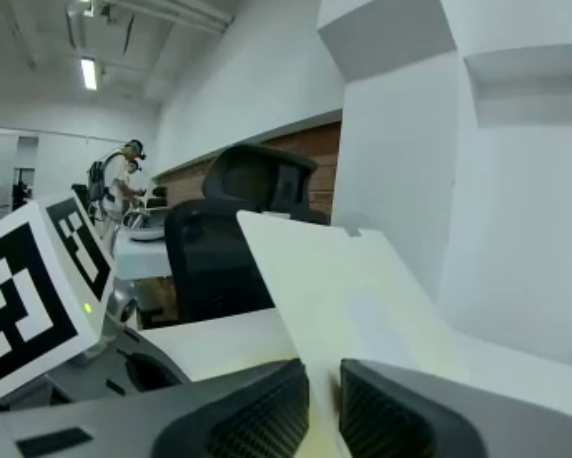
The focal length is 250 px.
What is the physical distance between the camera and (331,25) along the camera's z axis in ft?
2.103

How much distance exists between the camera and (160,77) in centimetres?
356.6

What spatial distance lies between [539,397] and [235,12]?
297.9 cm

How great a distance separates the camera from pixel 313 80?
1.026m

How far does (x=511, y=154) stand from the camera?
1.635 feet

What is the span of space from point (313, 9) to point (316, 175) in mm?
900

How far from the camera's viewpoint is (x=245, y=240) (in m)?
0.680

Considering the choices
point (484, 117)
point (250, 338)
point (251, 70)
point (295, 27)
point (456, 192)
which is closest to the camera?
point (250, 338)

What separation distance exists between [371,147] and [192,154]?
209.1 centimetres

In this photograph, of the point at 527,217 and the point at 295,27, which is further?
the point at 295,27

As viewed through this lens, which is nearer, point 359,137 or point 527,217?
point 527,217

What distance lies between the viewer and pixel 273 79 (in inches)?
50.85

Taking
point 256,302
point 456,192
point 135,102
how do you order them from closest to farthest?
point 456,192 < point 256,302 < point 135,102

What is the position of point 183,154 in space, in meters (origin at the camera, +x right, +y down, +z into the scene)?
(-1.114, -0.797, 2.608)

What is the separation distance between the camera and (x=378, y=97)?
26.62 inches

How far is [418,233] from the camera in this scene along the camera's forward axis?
0.569 meters

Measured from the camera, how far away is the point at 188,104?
2649mm

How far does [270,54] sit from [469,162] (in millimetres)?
1335

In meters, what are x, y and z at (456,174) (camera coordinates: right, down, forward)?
(0.394, -0.132, 0.491)

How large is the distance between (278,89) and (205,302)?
1113mm

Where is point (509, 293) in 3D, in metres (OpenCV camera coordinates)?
(0.591, 0.178, 0.494)

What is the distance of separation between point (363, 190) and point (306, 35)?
0.944m
